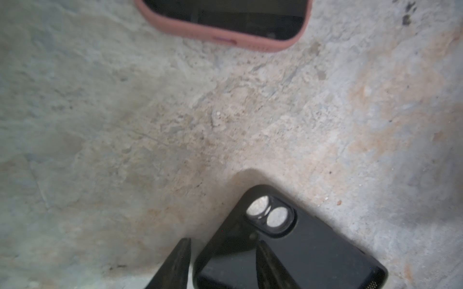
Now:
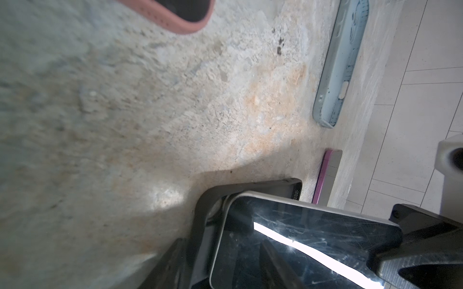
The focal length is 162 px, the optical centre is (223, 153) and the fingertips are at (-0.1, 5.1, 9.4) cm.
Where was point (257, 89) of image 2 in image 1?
[368, 78]
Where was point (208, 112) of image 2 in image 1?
[304, 114]
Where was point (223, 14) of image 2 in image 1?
[320, 14]
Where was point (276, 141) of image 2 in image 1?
[402, 136]
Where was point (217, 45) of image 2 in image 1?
[314, 47]
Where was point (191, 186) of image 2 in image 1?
[286, 183]
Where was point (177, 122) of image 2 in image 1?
[273, 126]
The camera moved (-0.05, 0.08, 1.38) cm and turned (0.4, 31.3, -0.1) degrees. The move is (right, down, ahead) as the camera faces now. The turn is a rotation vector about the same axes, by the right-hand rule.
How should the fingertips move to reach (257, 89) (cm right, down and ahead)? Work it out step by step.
Same point in image 1: (368, 78)
Lens distortion: small
With the camera's turn undone = (368, 78) rotated by (-0.4, -31.3, 0.1) degrees = (253, 97)
Parallax in y = 97 - 89 = 8 px, too small to triangulate
Depth by eye ≈ 11.3 cm
Right of the camera ≈ 2.4 cm
Down from the camera ≈ -4.2 cm
From the fingertips = (right, down, depth) - fingertips = (2.4, -4.2, 11.3) - (-0.1, 5.1, 9.4) = (2.5, -9.3, 1.9) cm
Between the fingers? no
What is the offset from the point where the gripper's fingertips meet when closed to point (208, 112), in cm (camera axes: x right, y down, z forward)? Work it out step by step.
Same point in image 1: (304, 114)
Lens distortion: small
With the camera's turn undone = (304, 114) rotated by (-0.4, -31.3, 0.1) degrees = (210, 119)
Parallax in y = 119 - 112 = 7 px, too small to triangulate
Depth by eye ≈ 8.9 cm
Right of the camera ≈ -0.8 cm
Down from the camera ≈ -2.1 cm
From the fingertips = (right, down, depth) - fingertips = (-0.8, -2.1, 8.9) - (-0.1, 5.1, 9.4) = (-0.7, -7.2, -0.5) cm
Between the fingers? no
